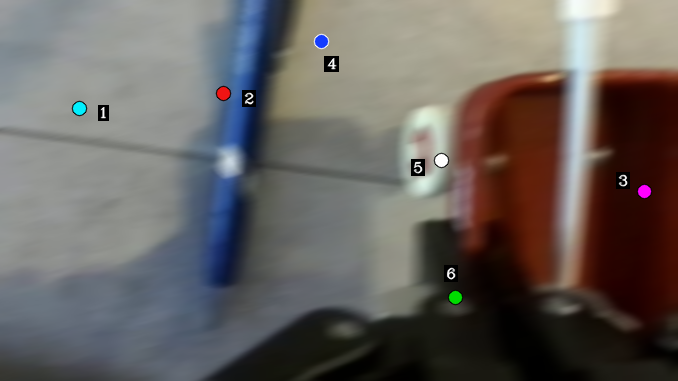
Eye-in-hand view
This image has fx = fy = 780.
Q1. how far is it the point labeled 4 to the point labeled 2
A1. 3.3 centimetres

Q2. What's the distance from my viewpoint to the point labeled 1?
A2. 22.4 centimetres

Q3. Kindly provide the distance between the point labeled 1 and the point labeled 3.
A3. 15.3 centimetres

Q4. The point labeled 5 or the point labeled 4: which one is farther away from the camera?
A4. The point labeled 4

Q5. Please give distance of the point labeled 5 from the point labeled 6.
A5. 5.9 centimetres

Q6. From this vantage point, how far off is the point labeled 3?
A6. 17.0 centimetres

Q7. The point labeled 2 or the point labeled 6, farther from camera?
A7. The point labeled 2

